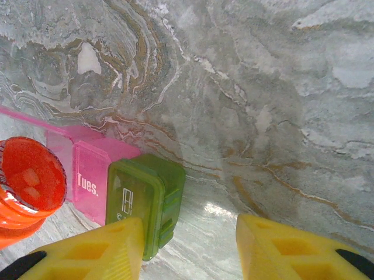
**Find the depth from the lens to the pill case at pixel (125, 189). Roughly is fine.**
10 cm

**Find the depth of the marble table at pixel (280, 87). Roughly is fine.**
8 cm

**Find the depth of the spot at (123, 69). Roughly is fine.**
12 cm

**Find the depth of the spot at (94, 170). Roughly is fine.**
11 cm

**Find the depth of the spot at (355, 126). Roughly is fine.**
7 cm

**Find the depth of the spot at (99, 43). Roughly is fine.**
12 cm

